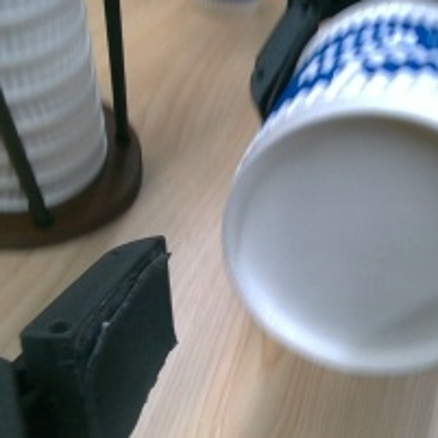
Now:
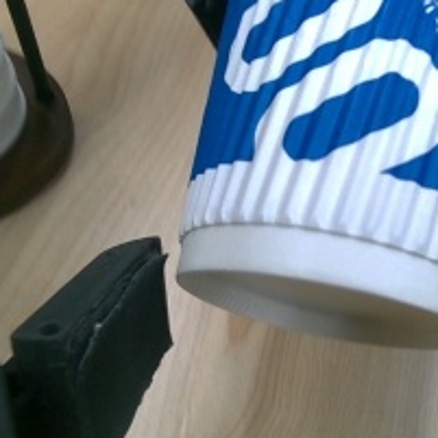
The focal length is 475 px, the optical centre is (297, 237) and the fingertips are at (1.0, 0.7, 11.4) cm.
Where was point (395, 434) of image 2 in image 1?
out of view
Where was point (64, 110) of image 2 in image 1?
[137, 150]
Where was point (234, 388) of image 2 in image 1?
[262, 409]
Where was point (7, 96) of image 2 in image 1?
[96, 141]
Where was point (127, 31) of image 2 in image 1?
[193, 86]
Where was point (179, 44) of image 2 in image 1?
[237, 101]
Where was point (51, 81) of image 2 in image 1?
[128, 126]
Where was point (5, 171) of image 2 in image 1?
[86, 200]
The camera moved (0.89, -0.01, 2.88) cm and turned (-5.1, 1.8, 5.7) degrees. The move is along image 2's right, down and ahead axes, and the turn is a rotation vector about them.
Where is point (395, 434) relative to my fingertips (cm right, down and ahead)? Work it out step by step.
Same point in image 1: out of view, so can't triangulate
Depth ≈ 17.4 cm
Right of the camera = (x - centre x) × depth / focal length = (395 - 297) × 17.4 / 475 = 3.6 cm
Down from the camera = (y - centre y) × depth / focal length = (434 - 237) × 17.4 / 475 = 7.2 cm
Offset = (right, down, depth) - fingertips = (3.6, 7.2, 17.4) - (1.0, 0.7, 11.4) = (2.6, 6.5, 6.0) cm
Would closing now pinch that exact spot? no
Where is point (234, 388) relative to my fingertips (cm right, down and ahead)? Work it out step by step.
Same point in image 1: (262, 409)
Lens distortion: small
Without the rotation = (262, 409) rotated by (5.1, -1.8, -5.7) degrees = (263, 366)
Parallax in x = 263 - 234 = 29 px
Pixels from centre = 263 - 297 = -34 px
Depth = (focal length × move right - pixels from centre × move ahead) / parallax = (475 × 0.89 - (-34) × 2.88) / 29 = (422.75 - (-97.92)) / 29 = 520.67 / 29 = 18.0 cm
Right of the camera = (x - centre x) × depth / focal length = (234 - 297) × 18.0 / 475 = -2.4 cm
Down from the camera = (y - centre y) × depth / focal length = (388 - 237) × 18.0 / 475 = 5.7 cm
Offset = (right, down, depth) - fingertips = (-2.4, 5.7, 18.0) - (1.0, 0.7, 11.4) = (-3.4, 5.0, 6.6) cm
Would closing now pinch that exact spot? no
